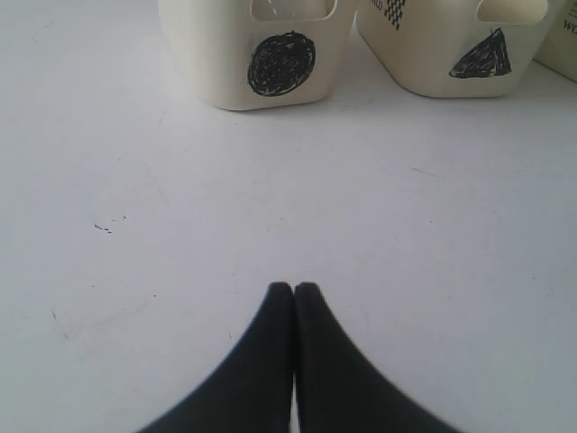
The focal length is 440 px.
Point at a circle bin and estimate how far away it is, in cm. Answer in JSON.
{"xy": [257, 54], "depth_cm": 44.0}
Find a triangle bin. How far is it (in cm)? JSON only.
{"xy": [469, 50], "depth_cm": 51.2}
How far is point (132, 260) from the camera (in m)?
0.312
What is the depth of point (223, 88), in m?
0.460
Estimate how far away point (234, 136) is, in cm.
44.7
